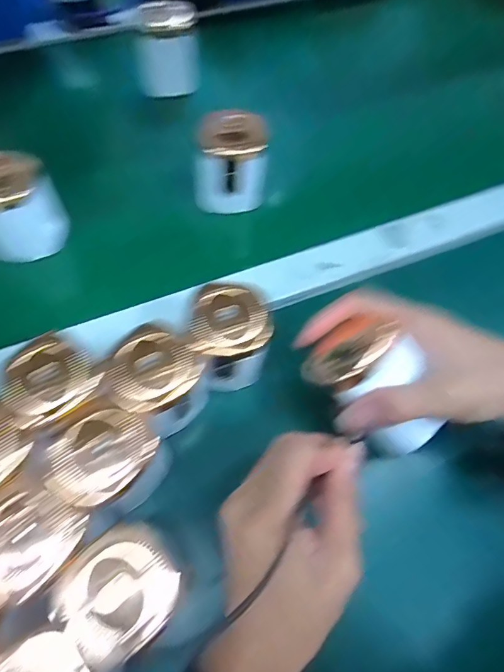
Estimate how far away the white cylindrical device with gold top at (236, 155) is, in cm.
37.4
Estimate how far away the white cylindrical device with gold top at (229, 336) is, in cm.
29.8
